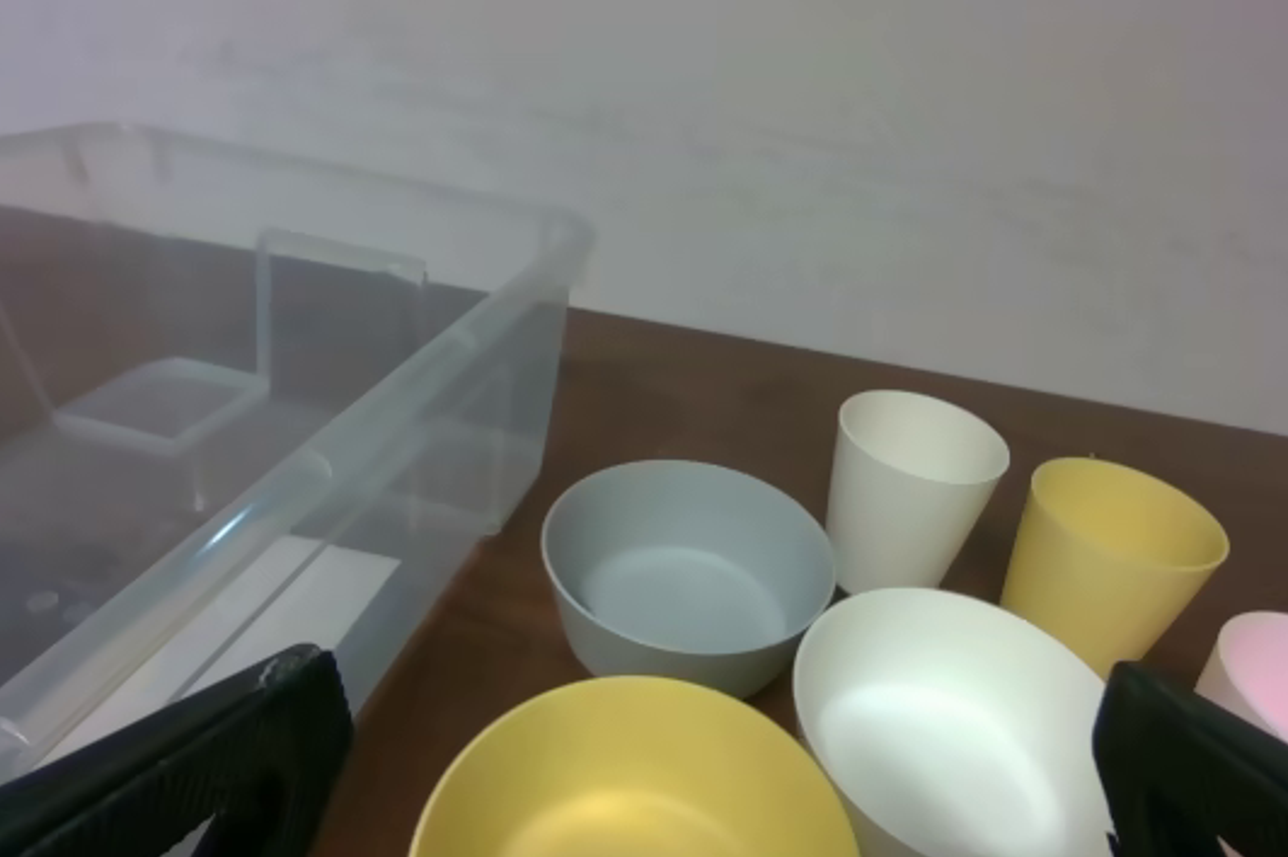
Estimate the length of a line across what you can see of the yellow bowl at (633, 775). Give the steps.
Actual span ≈ 10.9 cm
Edges: (444, 774), (824, 774)
Span in pixels = 824 - 444 = 380 px
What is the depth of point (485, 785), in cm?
23.0
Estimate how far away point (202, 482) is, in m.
0.37
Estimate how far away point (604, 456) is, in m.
0.45
